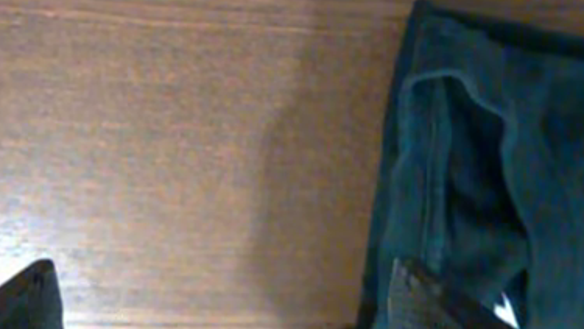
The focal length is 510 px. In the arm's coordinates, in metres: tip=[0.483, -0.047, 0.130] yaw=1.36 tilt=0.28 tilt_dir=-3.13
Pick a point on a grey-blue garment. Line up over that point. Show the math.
Grey-blue garment: pixel (550, 192)
Spot straight below the gripper: (247, 127)
Gap right in the image: about 0.122 m
Gap up in the image: about -0.019 m
Image right, in the arm's axes = (cos(yaw), sin(yaw)) = (cos(1.36), sin(1.36)) = (0.209, 0.978)
Image up, in the arm's axes = (-sin(yaw), cos(yaw)) = (-0.978, 0.209)
Move = gap right * image right + gap up * image up = 0.122 * (0.209, 0.978) + (-0.019) * (-0.978, 0.209) = (0.044, 0.115) m
Goal = tip + move = (0.483, -0.047) + (0.044, 0.115) = (0.527, 0.068) m
Distance to move = sqrt(0.044^2 + 0.115^2) = 0.123 m
Already lined up (within 0.02 m)? 0.123 >= 0.02, so no
